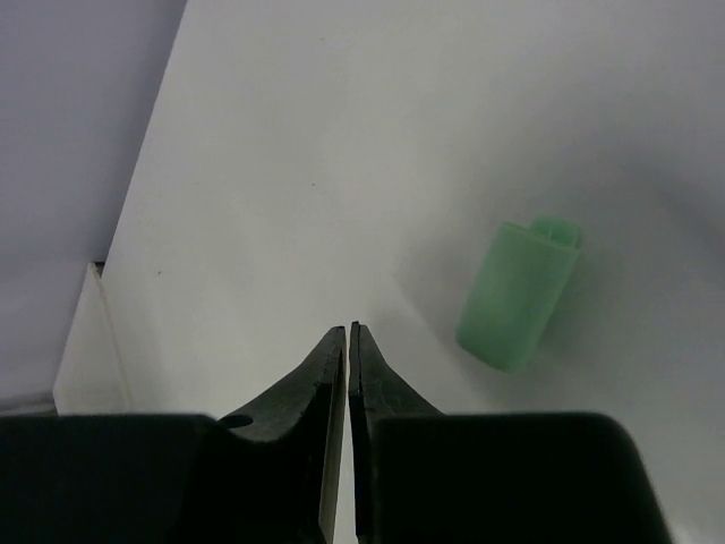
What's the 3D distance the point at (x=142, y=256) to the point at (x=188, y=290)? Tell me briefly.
It's about 103 millimeters.
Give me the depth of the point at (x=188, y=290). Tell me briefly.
That's 315 millimeters.
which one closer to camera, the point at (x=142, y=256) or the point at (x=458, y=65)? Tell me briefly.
The point at (x=458, y=65) is closest.
